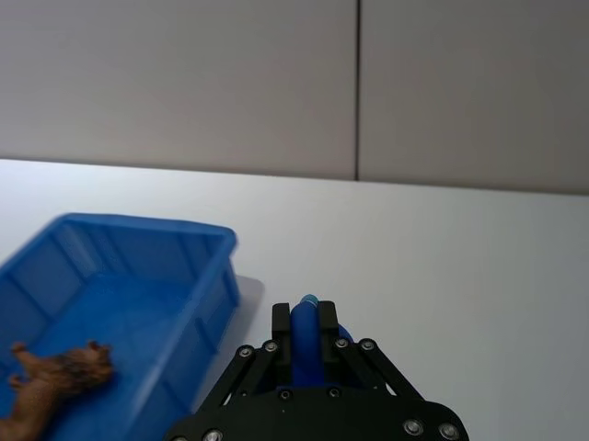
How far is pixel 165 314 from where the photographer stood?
313 millimetres

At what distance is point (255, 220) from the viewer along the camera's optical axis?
407 millimetres

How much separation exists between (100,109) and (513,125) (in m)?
0.501

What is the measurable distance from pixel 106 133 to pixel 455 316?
1.611 feet

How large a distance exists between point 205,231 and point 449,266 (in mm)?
219

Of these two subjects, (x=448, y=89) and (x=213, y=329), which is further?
(x=448, y=89)

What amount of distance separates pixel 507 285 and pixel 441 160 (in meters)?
0.162

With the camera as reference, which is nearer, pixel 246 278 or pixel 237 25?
pixel 246 278

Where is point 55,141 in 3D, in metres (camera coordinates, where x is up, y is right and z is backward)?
(0.120, -0.355, -0.537)

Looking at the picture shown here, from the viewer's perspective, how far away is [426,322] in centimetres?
28.8

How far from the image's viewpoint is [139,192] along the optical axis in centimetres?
46.8

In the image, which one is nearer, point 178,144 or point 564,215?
point 564,215

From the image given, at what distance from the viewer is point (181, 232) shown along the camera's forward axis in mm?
294

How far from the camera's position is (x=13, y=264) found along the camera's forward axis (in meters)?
0.283

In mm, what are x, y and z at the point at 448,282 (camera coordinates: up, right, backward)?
(-54, 136, -316)

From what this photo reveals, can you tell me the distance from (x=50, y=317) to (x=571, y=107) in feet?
1.697

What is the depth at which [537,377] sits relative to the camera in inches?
9.67

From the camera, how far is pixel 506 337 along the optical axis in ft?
0.888

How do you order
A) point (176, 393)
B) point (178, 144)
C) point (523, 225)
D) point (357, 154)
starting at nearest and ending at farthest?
point (176, 393) < point (523, 225) < point (357, 154) < point (178, 144)

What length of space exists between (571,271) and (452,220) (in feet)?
0.358

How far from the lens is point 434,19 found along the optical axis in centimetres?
32.9

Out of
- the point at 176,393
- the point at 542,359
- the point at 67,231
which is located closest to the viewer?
the point at 176,393

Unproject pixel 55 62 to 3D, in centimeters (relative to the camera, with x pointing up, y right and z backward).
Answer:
(20.2, -30.1, -45.6)
